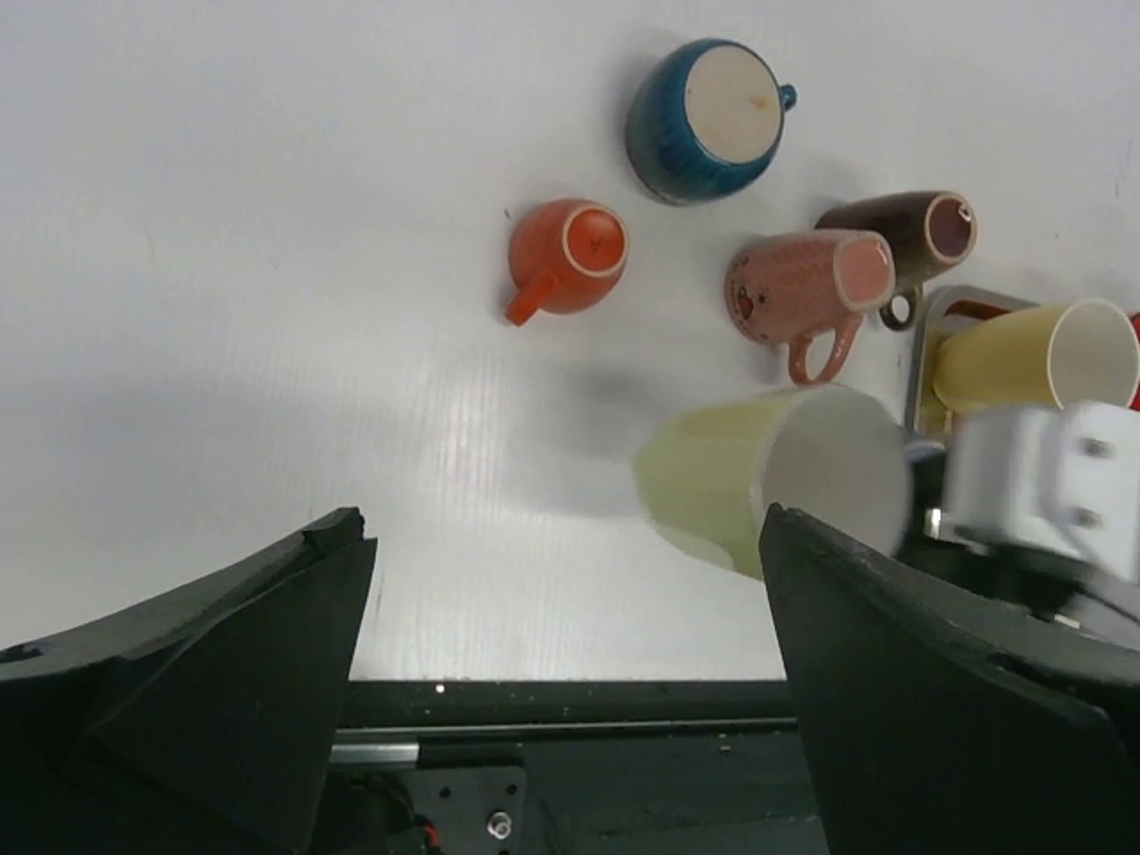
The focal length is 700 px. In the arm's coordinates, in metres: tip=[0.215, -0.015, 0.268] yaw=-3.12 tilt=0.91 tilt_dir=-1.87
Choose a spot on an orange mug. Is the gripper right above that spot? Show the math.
Orange mug: at (572, 241)
Going straight down, the gripper lands at: (400, 451)
Gap right in the picture: about 0.080 m
Gap up in the picture: about 0.108 m
Picture right, in the arm's axes = (cos(yaw), sin(yaw)) = (cos(-3.12), sin(-3.12)) = (-1.000, -0.022)
Picture up, in the arm's axes = (-sin(yaw), cos(yaw)) = (0.022, -1.000)
Move = gap right * picture right + gap up * picture up = 0.080 * (-1.000, -0.022) + 0.108 * (0.022, -1.000) = (-0.078, -0.110) m
Target = tip + move = (0.215, -0.015) + (-0.078, -0.110) = (0.137, -0.125) m
Length of the move = sqrt((-0.078)^2 + (-0.110)^2) = 0.135 m
Lined up (within 0.02 m)? 0.135 >= 0.02, so no
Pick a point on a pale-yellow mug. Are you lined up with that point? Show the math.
Pale-yellow mug: at (1046, 355)
Going straight down, the gripper lands at: (400, 451)
Gap right in the picture: about 0.367 m
Gap up in the picture: about 0.054 m
Picture right, in the arm's axes = (cos(yaw), sin(yaw)) = (cos(-3.12), sin(-3.12)) = (-1.000, -0.022)
Picture up, in the arm's axes = (-sin(yaw), cos(yaw)) = (0.022, -1.000)
Move = gap right * picture right + gap up * picture up = 0.367 * (-1.000, -0.022) + 0.054 * (0.022, -1.000) = (-0.366, -0.062) m
Target = tip + move = (0.215, -0.015) + (-0.366, -0.062) = (-0.151, -0.077) m
Length of the move = sqrt((-0.366)^2 + (-0.062)^2) = 0.371 m
Lined up (within 0.02 m)? 0.371 >= 0.02, so no
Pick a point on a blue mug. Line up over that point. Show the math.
Blue mug: at (706, 114)
Going straight down, the gripper lands at: (400, 451)
Gap right in the picture: about 0.153 m
Gap up in the picture: about 0.180 m
Picture right, in the arm's axes = (cos(yaw), sin(yaw)) = (cos(-3.12), sin(-3.12)) = (-1.000, -0.022)
Picture up, in the arm's axes = (-sin(yaw), cos(yaw)) = (0.022, -1.000)
Move = gap right * picture right + gap up * picture up = 0.153 * (-1.000, -0.022) + 0.180 * (0.022, -1.000) = (-0.149, -0.183) m
Target = tip + move = (0.215, -0.015) + (-0.149, -0.183) = (0.066, -0.198) m
Length of the move = sqrt((-0.149)^2 + (-0.183)^2) = 0.236 m
Lined up before the move (within 0.02 m)? 0.236 >= 0.02, so no
